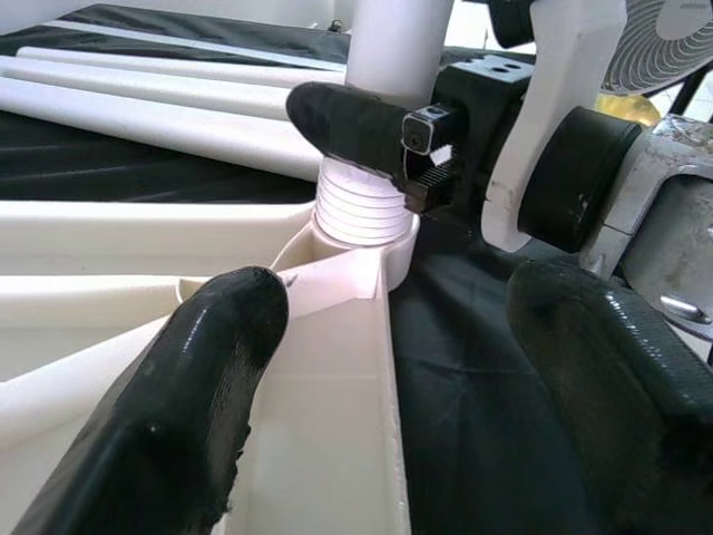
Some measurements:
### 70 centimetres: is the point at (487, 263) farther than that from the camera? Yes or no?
No

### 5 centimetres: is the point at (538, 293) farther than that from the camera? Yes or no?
Yes

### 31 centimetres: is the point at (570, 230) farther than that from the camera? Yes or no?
No

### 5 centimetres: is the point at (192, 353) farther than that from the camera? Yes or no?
Yes

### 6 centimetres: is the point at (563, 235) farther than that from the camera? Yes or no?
Yes

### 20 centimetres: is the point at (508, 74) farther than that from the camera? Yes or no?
No

